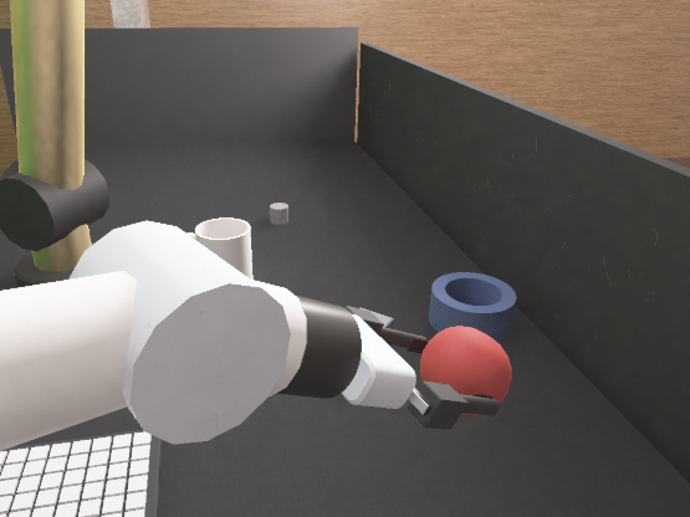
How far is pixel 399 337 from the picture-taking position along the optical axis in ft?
1.690

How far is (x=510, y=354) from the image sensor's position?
738mm

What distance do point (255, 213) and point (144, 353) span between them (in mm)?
896

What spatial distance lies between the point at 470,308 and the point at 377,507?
303mm

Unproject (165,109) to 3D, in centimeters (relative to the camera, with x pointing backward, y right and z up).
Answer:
(-153.8, -48.6, 40.3)

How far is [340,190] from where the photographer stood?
127.4 centimetres

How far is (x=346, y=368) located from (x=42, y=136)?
57.8 centimetres

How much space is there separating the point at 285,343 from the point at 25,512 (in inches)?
13.15

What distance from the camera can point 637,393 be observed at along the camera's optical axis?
2.147ft

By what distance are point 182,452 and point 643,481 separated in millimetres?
447

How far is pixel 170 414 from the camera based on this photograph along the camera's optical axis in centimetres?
28.5

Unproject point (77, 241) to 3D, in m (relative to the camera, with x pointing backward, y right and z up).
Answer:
(-0.830, -0.392, 0.025)

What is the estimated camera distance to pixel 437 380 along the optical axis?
0.493 meters

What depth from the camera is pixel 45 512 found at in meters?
0.484

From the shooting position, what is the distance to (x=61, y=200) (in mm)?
773

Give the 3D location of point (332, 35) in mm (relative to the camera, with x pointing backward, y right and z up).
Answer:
(-1557, -34, 610)

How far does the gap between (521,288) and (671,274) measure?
0.968 ft

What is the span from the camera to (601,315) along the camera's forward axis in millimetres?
702
